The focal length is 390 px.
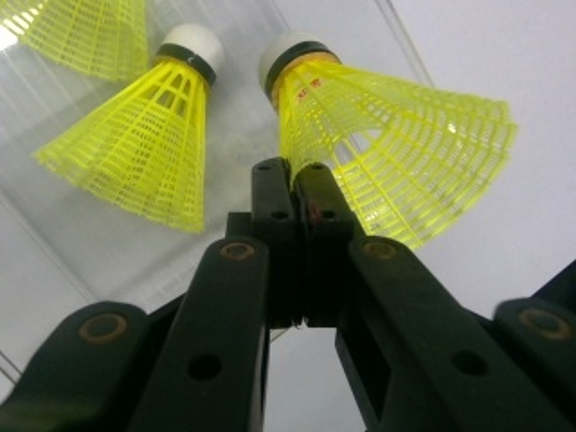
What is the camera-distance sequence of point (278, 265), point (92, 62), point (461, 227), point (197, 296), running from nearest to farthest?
point (197, 296) < point (278, 265) < point (92, 62) < point (461, 227)

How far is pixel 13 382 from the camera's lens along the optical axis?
17.5cm

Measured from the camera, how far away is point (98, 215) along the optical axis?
17.6 cm

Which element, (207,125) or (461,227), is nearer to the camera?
(207,125)

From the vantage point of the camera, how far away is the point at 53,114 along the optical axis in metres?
0.165

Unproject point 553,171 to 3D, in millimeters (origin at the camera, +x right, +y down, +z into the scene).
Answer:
(161, -27, 246)

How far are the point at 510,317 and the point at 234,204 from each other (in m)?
0.144

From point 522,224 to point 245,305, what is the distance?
236mm

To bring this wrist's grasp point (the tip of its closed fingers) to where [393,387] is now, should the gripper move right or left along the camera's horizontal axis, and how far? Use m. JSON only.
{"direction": "right", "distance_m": 0.018}

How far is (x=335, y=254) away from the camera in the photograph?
0.086m

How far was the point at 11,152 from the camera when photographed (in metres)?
0.162

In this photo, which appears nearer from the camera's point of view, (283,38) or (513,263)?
(283,38)

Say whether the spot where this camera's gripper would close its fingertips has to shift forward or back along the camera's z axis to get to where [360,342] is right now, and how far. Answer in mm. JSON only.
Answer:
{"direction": "back", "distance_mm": 27}

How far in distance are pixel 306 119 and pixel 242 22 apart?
9.9 centimetres

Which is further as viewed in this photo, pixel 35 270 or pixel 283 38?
pixel 35 270

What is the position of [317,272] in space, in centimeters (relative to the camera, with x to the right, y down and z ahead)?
(0.6, 1.3, 8.7)

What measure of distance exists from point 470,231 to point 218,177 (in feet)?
0.494

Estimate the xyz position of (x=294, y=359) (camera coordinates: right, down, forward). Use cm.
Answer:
(0.3, 7.9, 21.5)

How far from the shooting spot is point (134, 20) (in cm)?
16.6

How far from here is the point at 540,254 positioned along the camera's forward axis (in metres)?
0.252

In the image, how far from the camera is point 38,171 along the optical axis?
16.6 cm

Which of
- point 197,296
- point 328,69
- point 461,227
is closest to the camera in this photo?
point 197,296

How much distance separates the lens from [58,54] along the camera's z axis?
0.161m

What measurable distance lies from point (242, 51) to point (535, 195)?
0.194m

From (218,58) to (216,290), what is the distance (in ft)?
0.400

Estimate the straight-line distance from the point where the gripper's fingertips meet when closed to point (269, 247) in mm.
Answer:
25

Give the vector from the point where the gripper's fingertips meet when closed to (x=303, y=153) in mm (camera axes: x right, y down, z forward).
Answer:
(6, -13, 5)
